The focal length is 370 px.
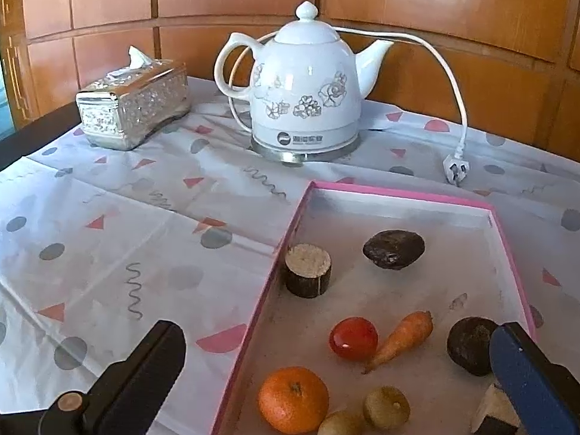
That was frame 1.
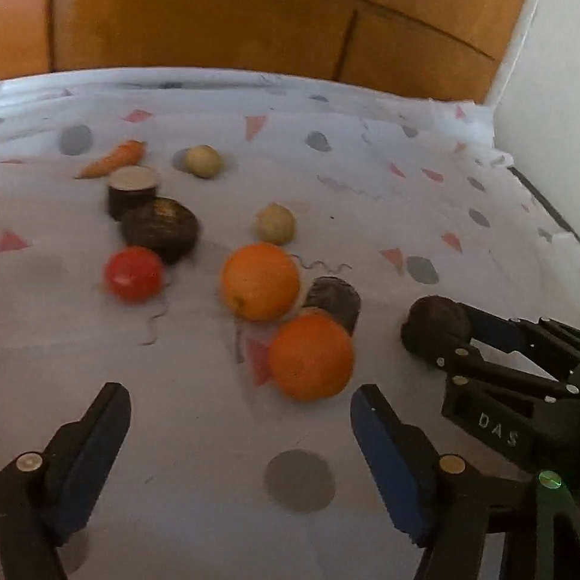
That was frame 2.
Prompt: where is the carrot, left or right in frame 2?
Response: left

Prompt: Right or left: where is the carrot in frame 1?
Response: right

